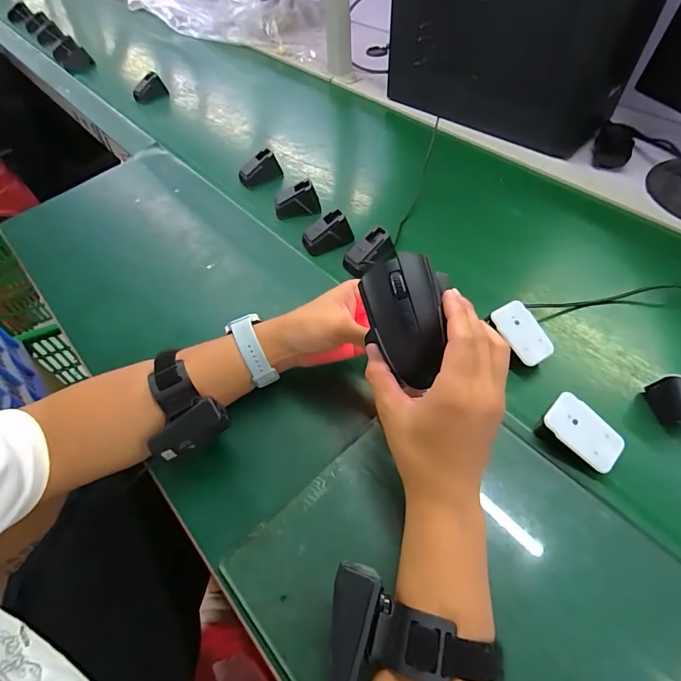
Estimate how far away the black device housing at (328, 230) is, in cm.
57.0
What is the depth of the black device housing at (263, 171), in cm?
67.9
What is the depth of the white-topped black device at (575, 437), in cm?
37.8
